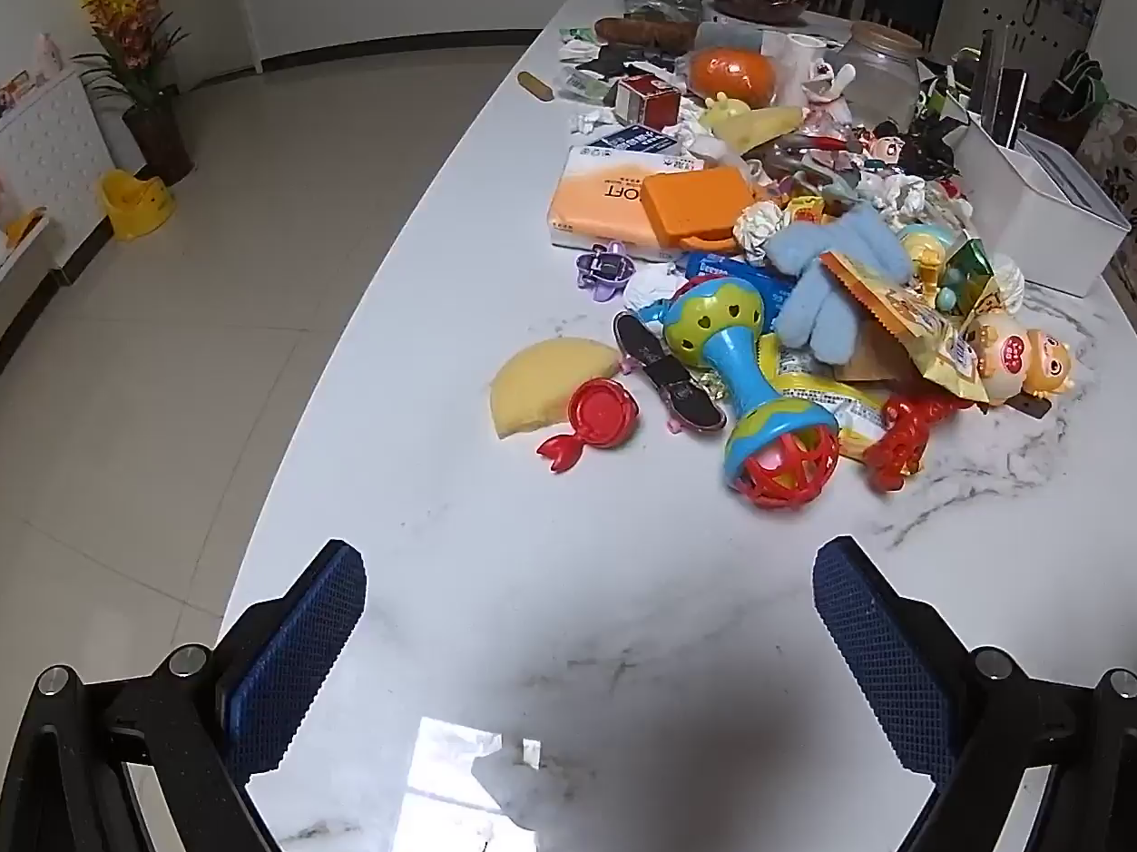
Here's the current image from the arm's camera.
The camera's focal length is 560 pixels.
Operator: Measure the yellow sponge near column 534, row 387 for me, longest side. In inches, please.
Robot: 3.2
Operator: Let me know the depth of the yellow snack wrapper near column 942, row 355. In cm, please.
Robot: 27.1
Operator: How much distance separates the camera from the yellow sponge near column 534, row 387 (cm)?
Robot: 32.2
